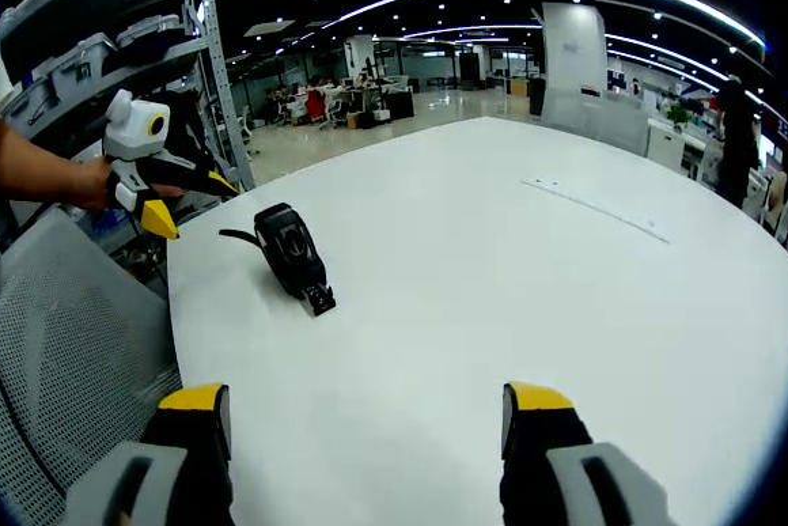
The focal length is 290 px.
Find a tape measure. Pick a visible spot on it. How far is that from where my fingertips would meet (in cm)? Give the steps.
Where the fingertips would meet: at (375, 384), depth ≈ 12.5 cm
Tape measure: at (291, 243), depth ≈ 26.9 cm
Ahead = object depth − fingertip depth = 26.9 − 12.5 = 14.4 cm
Right of the fingertips ≈ -7.7 cm
Down from the fingertips ≈ -7.1 cm
Straight-line distance = √(ahead² + right² + down²) = √(14.4² + (-7.7)² + (-7.1)²) = 17.8 cm
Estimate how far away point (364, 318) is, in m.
0.259
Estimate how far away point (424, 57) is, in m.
5.353
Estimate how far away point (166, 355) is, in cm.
25.3
